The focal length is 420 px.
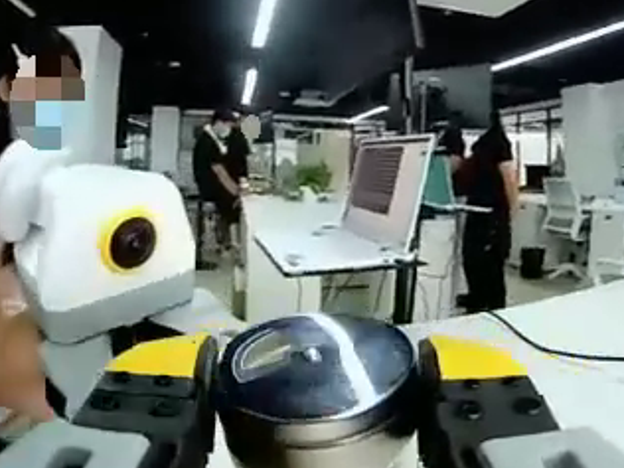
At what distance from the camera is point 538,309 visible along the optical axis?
0.808 meters

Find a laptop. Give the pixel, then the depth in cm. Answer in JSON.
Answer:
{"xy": [374, 204], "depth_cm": 95.8}

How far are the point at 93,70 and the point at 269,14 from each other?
6.908 feet

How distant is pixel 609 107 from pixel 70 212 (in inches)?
247.73

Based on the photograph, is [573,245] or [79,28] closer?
[573,245]

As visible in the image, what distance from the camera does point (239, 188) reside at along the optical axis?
373.6 centimetres

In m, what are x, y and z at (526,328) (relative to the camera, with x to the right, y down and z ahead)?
(0.400, 0.196, 0.705)

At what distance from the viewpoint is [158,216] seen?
0.159m

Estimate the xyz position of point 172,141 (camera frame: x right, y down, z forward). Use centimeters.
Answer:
(-194.6, -124.2, 546.2)

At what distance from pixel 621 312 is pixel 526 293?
264.9 cm

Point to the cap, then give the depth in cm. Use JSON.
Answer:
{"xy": [316, 382], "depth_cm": 10.0}

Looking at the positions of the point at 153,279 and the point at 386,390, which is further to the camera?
the point at 153,279

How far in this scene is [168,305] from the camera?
0.592 ft

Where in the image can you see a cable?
(621, 358)

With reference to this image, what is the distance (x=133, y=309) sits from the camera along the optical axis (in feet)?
0.530

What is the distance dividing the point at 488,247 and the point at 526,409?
2295 mm

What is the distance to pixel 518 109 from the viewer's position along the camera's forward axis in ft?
18.731

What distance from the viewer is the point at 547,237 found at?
3625mm

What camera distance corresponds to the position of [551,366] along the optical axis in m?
0.544
